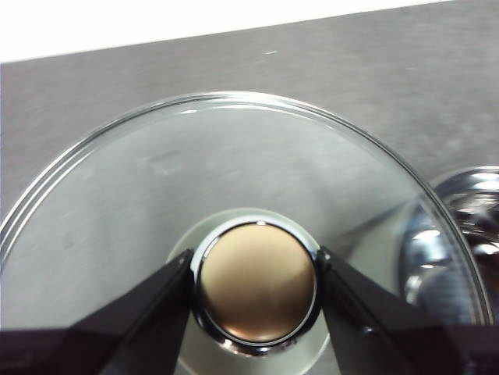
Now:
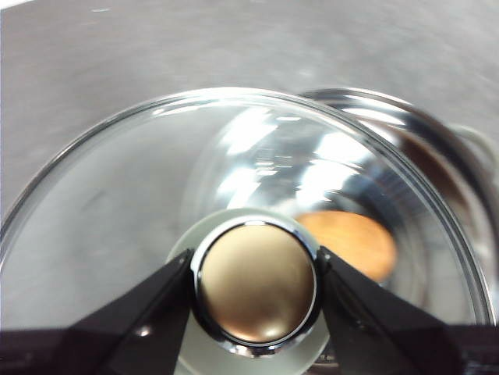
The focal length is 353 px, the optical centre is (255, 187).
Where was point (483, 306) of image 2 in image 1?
out of view
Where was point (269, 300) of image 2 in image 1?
moved
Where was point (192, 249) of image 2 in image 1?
on the gripper
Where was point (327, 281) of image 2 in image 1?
on the gripper
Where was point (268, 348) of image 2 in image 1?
moved
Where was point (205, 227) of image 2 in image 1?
moved
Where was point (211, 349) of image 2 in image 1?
moved
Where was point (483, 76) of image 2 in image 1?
out of view
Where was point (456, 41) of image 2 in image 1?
out of view
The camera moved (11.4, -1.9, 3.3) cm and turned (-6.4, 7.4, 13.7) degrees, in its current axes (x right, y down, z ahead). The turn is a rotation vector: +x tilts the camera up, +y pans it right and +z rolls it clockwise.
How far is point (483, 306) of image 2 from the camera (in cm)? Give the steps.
Match in image 1: out of view, so can't triangulate
Depth: about 18.5 cm
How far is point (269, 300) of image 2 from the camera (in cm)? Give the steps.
Match in image 1: it moved, so can't triangulate
Depth: about 11.1 cm
